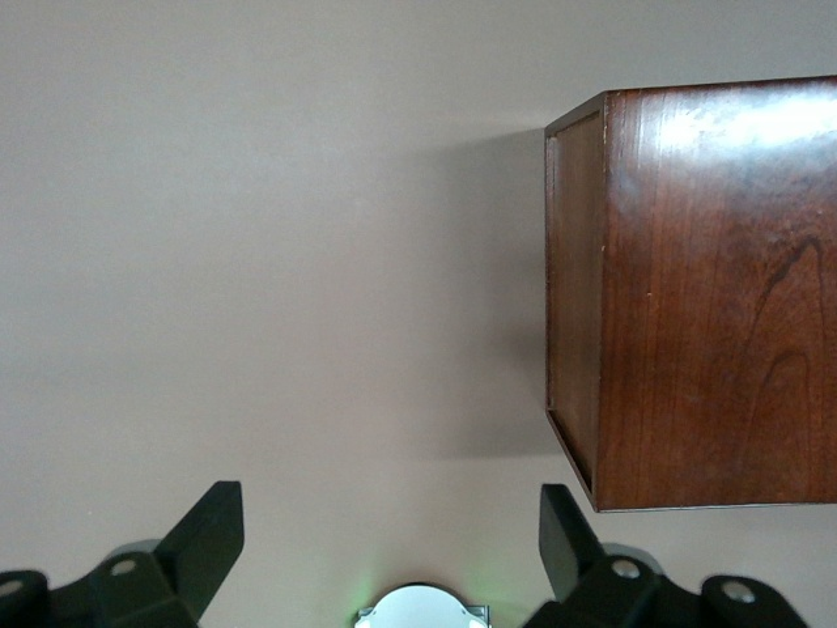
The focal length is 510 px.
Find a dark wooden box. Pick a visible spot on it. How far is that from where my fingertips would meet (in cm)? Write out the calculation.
Where the fingertips would meet: at (390, 511), depth ≈ 16.4 cm
Dark wooden box: at (706, 288), depth ≈ 39.2 cm
Forward = object depth − fingertip depth = 39.2 − 16.4 = 22.8 cm
Right of the fingertips ≈ 23.2 cm
Down from the fingertips ≈ -8.7 cm
Total distance = √(forward² + right² + down²) = √(22.8² + 23.2² + (-8.7)²) = 33.7 cm
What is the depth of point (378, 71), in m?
0.56
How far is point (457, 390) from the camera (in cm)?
64.3
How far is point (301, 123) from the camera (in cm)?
57.3
